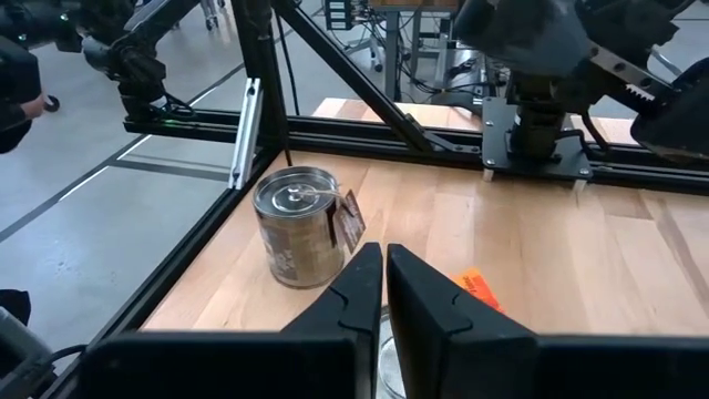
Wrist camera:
Which of the two, the orange tag or the tin can near [296, 200], is further from the camera? Answer: The tin can.
Check whether the width of the tin can near [296, 200] is under 4.4cm. Answer: No.
How long is the tin can near [296, 200] physically? Roughly is fine. Answer: Approximately 11cm.
